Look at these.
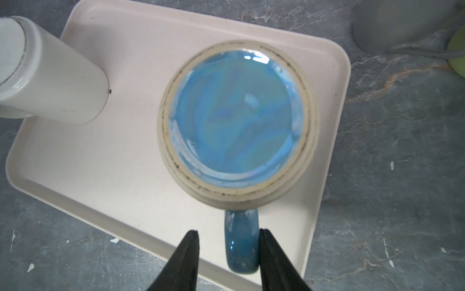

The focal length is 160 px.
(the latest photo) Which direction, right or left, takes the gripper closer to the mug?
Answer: left
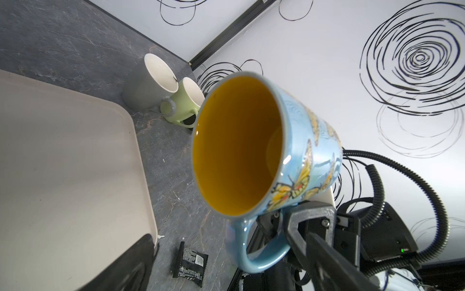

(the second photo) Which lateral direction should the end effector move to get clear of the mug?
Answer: right
